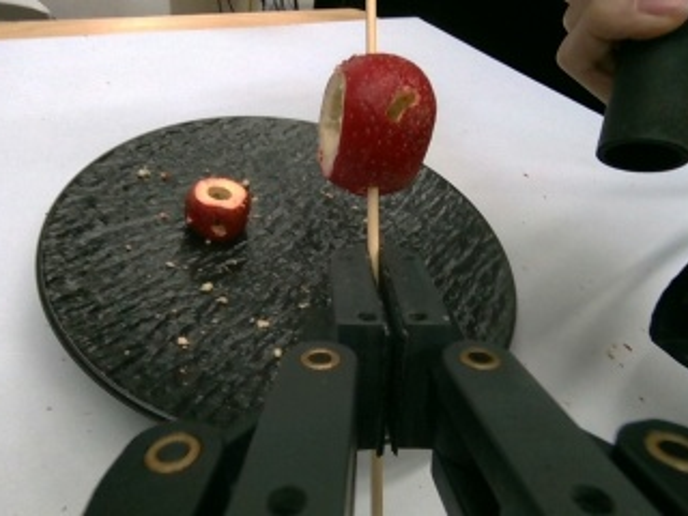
How far away does the round black textured plate at <115, 312> sit from the point where this was shot? I need it in inches. No need to be exact. 7 inches
Determine whether pixel <52, 465> is located at a distance greater than 3 inches from the camera. yep
How far from the round black textured plate at <115, 312> is pixel <136, 175>? I need it in inches. No need to be exact. 3 inches
what's the real distance pixel <267, 267> to pixel <312, 381>
I need it in inches. No need to be exact. 6 inches
